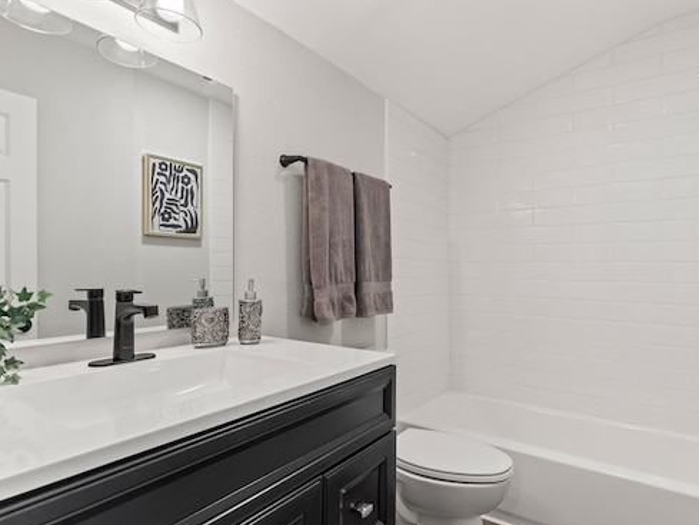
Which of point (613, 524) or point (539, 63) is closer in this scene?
point (613, 524)

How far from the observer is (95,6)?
45.8 inches

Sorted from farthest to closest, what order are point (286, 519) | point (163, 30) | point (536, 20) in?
point (536, 20) → point (163, 30) → point (286, 519)

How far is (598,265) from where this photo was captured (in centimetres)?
237

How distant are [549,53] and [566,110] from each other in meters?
0.35

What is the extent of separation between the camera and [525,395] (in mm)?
2580

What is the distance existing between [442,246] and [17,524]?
2.55 metres

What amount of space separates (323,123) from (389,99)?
23.3 inches

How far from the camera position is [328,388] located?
3.10 ft

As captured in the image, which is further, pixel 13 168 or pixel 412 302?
pixel 412 302

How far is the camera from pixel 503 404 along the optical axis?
2.58 m

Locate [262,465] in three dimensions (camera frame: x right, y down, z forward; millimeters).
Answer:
(-157, 367, 782)

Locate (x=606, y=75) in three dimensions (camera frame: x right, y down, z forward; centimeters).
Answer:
(139, -101, 239)

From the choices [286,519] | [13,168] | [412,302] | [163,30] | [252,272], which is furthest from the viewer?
[412,302]

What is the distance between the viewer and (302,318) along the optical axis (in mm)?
1771

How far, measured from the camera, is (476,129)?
280cm

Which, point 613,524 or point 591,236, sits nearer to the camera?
point 613,524

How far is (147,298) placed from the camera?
127 centimetres

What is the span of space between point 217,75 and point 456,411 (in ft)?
7.34

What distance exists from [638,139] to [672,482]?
1.63m

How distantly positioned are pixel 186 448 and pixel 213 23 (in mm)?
1333

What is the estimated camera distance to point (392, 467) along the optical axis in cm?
116

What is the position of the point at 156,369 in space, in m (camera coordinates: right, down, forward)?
(-0.48, 0.27, 1.10)
